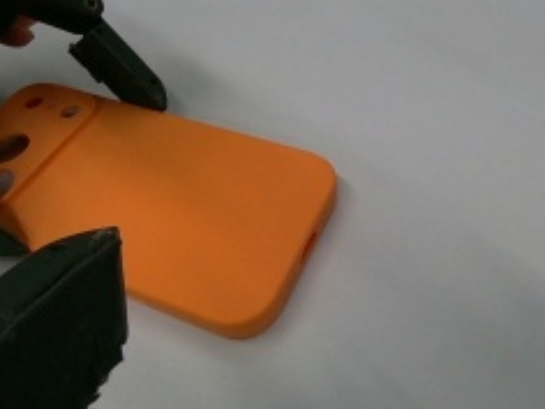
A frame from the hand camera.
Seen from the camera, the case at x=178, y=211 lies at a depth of 0.181 m.
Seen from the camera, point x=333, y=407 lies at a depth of 0.142 m.
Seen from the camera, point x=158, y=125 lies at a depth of 0.209 m.
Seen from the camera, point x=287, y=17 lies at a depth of 0.278 m.
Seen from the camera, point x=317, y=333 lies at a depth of 0.157 m.
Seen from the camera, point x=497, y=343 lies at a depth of 0.145 m.
